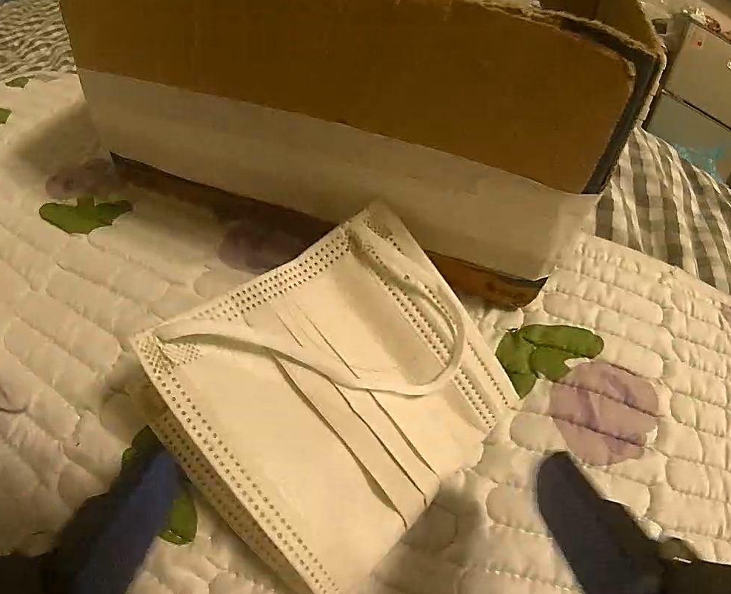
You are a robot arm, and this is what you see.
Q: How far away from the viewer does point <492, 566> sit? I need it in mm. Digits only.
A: 110
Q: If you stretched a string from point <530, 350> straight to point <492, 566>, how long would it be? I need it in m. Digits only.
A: 0.081
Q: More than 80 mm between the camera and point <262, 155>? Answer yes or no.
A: yes
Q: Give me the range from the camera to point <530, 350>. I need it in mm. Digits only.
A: 162
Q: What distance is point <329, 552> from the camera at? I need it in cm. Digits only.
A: 9.9
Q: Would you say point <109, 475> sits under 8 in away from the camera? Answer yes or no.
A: yes
